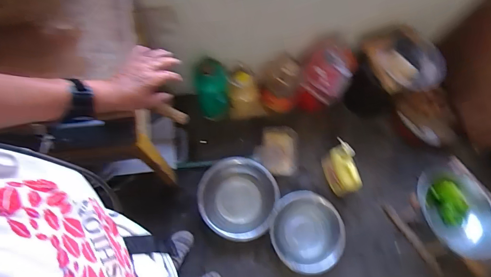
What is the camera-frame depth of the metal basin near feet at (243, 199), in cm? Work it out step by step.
Edges: (238, 156), (238, 241)
Real size parallel to the image plane ≈ 34.4 cm
Size in pixels = 241 - 156 = 85 px
Focal length ≈ 320 px
Depth = focal length · real size / size in pixels = 320 · 34.4 / 85 = 129.5 cm
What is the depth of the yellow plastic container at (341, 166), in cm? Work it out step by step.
Edges: (337, 137), (352, 192)
Real size parallel to the image plane ≈ 21.7 cm
Size in pixels = √((352 - 337)² + (192 - 137)²) = 57 px
Depth = focal length · real size / size in pixels = 320 · 21.7 / 57 = 121.8 cm
